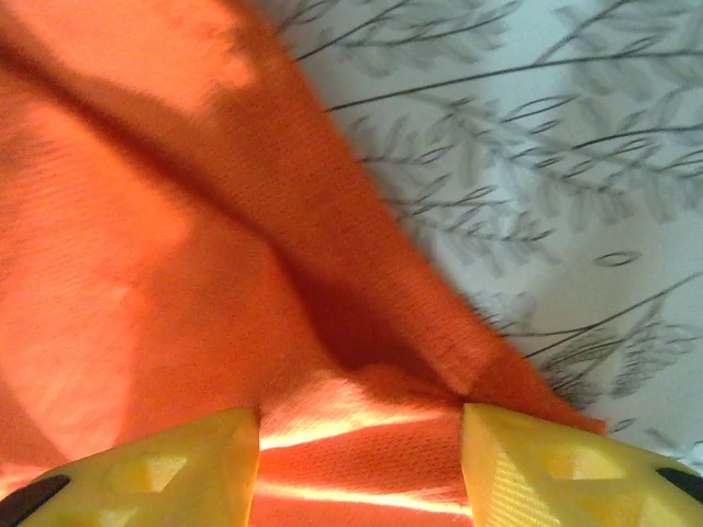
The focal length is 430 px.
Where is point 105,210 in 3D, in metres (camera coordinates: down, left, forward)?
(-0.012, 0.054, 0.093)

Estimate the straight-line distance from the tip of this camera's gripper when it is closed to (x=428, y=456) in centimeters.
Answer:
1.8

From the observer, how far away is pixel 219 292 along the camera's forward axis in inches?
3.79

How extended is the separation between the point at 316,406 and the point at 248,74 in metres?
0.069

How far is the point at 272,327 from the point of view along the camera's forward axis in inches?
3.74

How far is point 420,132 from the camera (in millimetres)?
74

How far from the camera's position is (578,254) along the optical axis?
7.3cm

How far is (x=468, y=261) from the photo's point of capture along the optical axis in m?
0.081

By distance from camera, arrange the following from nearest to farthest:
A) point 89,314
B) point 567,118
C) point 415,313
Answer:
point 567,118, point 415,313, point 89,314

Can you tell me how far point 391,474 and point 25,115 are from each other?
11.1cm

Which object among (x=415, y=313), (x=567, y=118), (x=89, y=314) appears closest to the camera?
(x=567, y=118)

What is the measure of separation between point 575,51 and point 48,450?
6.66 inches

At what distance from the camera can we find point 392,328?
0.088 m

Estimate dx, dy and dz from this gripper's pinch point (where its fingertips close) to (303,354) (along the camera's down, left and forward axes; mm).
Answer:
(-16, 12, 0)

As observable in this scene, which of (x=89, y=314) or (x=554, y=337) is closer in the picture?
(x=554, y=337)

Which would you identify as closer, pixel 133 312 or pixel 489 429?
pixel 489 429

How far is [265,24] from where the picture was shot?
0.074 m

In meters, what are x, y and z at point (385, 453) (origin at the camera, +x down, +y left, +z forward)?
(0.045, -0.007, 0.100)

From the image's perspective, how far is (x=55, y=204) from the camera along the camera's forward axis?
0.092 m

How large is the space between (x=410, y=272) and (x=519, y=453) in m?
0.036

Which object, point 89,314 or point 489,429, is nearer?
point 489,429

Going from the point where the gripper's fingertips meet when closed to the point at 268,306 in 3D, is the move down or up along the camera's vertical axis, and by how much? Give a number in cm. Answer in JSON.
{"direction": "up", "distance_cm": 2.6}

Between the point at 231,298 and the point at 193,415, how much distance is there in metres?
0.039

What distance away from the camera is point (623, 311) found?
7.5 centimetres

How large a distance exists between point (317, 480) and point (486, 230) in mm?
77

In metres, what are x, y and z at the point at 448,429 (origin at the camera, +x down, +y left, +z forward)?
(0.036, -0.021, 0.093)

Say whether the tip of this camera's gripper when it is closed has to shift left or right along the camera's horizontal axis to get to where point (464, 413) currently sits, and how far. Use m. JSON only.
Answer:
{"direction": "right", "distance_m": 0.022}
